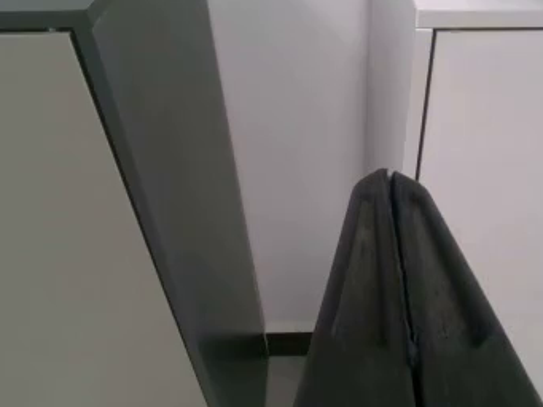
The distance from the camera to the surface at <187, 258> comes out to 0.420 metres.
Of the surface at <109, 385> and the surface at <131, 251>, the camera is farther from the surface at <109, 385>.
The surface at <132, 239> has a depth from the camera of 0.352 metres.
In camera coordinates, the surface at <534, 145> has a depth of 0.280 metres.
The image puts the surface at <265, 170> at a depth of 0.635 metres.
The surface at <132, 239> and the surface at <534, 145> are 0.255 metres apart.
